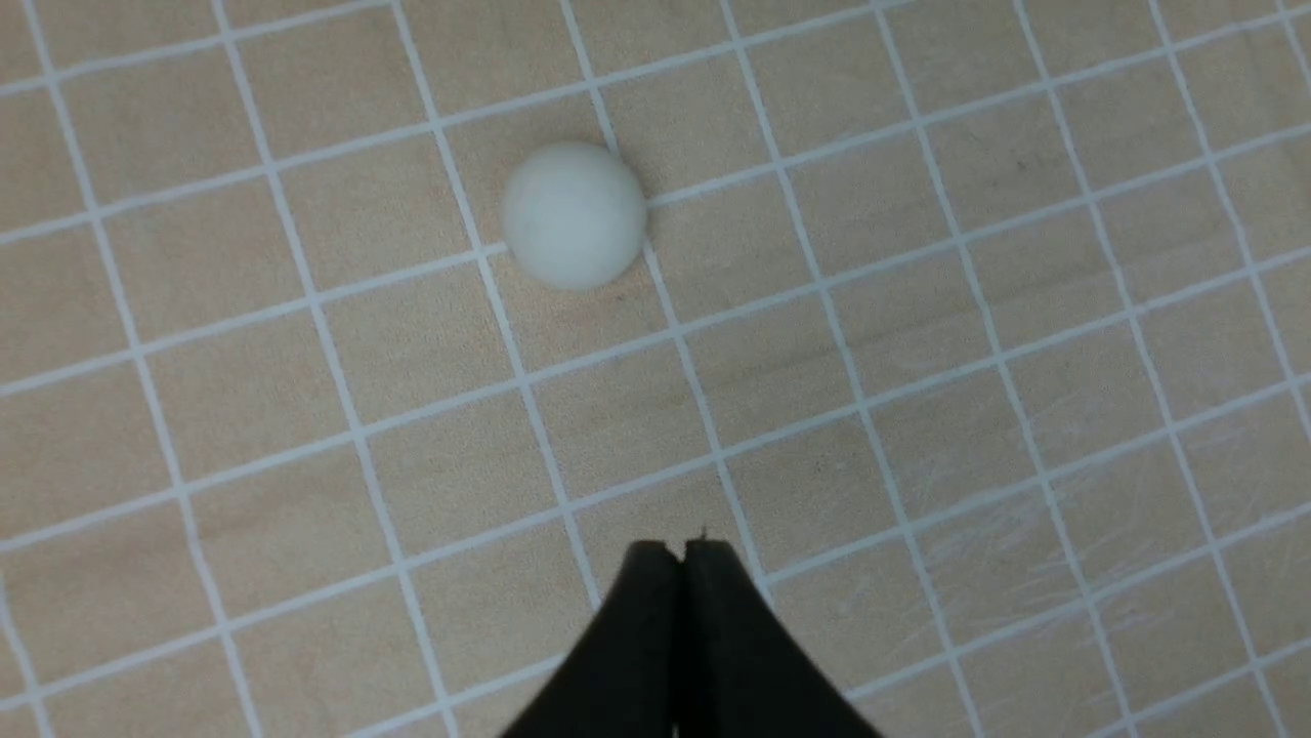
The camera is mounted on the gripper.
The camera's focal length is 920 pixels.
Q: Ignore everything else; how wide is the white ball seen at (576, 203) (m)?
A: I'd say 0.039 metres.
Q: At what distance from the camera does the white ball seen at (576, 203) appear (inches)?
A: Looks like 9.5 inches.
